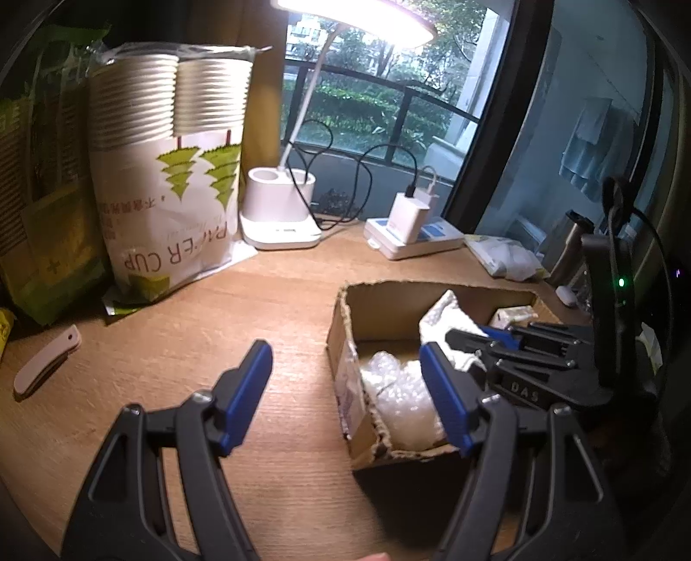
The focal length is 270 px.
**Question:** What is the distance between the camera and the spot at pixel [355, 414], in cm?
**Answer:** 14.1 centimetres, roughly.

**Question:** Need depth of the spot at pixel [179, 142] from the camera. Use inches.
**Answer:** It's 5.8 inches away.

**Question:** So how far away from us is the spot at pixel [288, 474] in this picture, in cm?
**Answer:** Approximately 13.4 centimetres.

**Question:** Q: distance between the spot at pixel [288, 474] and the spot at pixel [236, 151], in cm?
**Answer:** Close to 25.8 centimetres.

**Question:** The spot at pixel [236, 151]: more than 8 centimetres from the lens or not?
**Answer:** Yes.

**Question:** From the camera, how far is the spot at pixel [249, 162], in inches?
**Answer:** It's roughly 13.1 inches from the lens.

